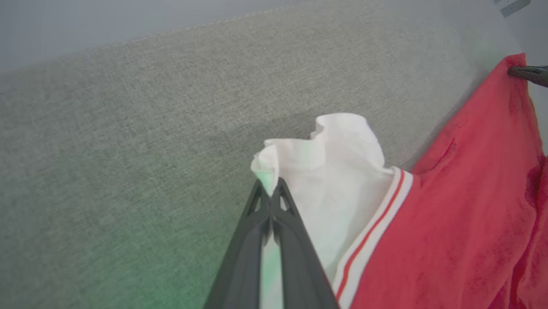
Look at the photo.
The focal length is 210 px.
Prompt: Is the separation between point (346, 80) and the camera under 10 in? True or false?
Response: True.

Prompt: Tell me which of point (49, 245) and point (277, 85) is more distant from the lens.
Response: Point (277, 85).

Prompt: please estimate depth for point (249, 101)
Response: 6.0 in.

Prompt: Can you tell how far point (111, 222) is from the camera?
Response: 4.0 in.

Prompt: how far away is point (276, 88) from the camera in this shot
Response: 6.4 in.

